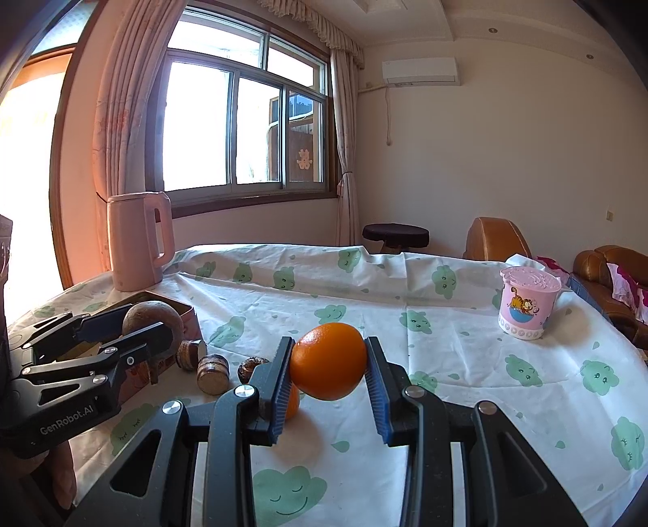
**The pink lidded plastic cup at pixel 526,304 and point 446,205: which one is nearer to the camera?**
pink lidded plastic cup at pixel 526,304

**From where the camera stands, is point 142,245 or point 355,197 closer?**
point 142,245

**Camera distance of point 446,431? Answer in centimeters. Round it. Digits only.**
5

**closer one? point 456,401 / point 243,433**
point 243,433

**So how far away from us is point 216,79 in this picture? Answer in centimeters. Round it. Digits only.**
112

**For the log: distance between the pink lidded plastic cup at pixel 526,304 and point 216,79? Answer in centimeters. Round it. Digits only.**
189

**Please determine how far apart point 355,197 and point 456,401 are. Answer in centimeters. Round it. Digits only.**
238

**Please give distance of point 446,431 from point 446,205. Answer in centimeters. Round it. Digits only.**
246

